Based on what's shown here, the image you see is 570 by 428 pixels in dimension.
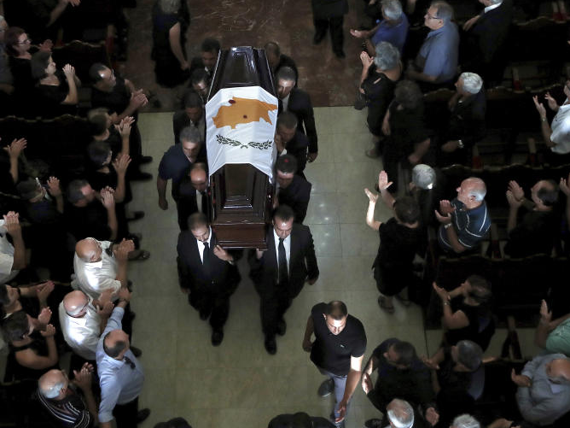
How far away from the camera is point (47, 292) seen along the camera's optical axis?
5.78 meters

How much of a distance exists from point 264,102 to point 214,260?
4.97 ft

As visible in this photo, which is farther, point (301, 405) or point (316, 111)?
point (316, 111)

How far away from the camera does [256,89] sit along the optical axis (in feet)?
21.7

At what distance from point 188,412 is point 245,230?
1616 mm

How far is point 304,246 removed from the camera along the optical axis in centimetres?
595

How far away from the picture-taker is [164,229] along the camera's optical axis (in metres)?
7.38

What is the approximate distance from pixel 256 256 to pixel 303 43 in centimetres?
327

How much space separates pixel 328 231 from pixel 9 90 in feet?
10.9

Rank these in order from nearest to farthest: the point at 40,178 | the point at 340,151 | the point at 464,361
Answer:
the point at 464,361
the point at 40,178
the point at 340,151

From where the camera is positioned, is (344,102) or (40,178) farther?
(344,102)

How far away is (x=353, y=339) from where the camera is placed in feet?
18.0

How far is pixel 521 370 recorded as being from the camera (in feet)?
18.8

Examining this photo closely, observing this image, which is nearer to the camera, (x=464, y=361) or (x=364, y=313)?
(x=464, y=361)

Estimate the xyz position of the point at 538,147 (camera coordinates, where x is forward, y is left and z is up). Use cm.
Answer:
(786, -251, 66)

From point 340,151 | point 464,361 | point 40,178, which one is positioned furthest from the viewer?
point 340,151

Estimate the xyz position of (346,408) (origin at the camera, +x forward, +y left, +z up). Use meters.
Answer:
(6.00, -0.47, -1.49)

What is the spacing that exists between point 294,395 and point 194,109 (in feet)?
8.37

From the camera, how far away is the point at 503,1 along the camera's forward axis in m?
7.08

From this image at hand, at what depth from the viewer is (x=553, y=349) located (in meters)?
5.73

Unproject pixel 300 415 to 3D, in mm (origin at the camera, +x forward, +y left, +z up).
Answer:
(4860, -97, -1257)

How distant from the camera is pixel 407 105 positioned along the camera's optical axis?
6518 millimetres

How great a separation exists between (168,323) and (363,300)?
176 cm
